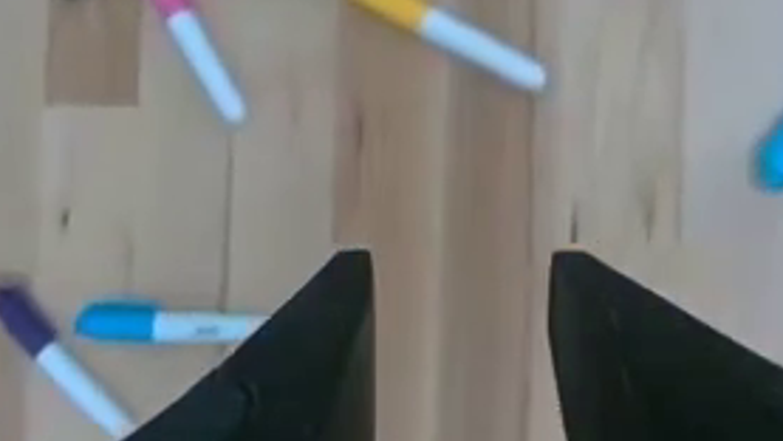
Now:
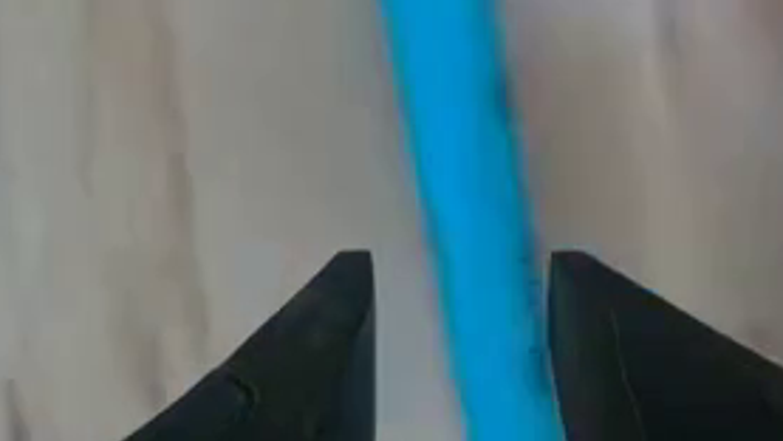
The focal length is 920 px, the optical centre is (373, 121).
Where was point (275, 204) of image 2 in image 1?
[725, 129]
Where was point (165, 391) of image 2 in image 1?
[654, 217]
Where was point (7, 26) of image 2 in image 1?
[608, 32]
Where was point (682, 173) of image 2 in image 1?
out of view
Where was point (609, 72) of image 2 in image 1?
out of view
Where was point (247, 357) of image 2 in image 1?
on the gripper
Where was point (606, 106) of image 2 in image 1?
out of view
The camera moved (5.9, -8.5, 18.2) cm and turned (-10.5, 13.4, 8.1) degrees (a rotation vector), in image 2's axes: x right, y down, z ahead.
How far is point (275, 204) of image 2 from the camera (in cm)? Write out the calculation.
In image 1: (725, 129)
Lens distortion: small
Without the rotation = (725, 129) rotated by (10.5, -13.4, -8.1) degrees = (485, -70)
Parallax in y = -70 - 204 = -274 px
Pixels from centre = -70 - 121 = -191 px
Depth = (focal length × move down - pixels from centre × move ahead) / parallax = (920 × (-8.5) - (-191) × 18.2) / (-274) = (-7820 - (-3476.2)) / (-274) = -4343.8 / (-274) = 15.9 cm
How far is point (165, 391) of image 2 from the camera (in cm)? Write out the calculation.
In image 1: (654, 217)
Lens distortion: small
Without the rotation = (654, 217) rotated by (10.5, -13.4, -8.1) degrees = (429, 23)
Parallax in y = 23 - 391 = -368 px
Pixels from centre = 23 - 121 = -98 px
Depth = (focal length × move down - pixels from centre × move ahead) / parallax = (920 × (-8.5) - (-98) × 18.2) / (-368) = (-7820 - (-1783.6)) / (-368) = -6036.4 / (-368) = 16.4 cm
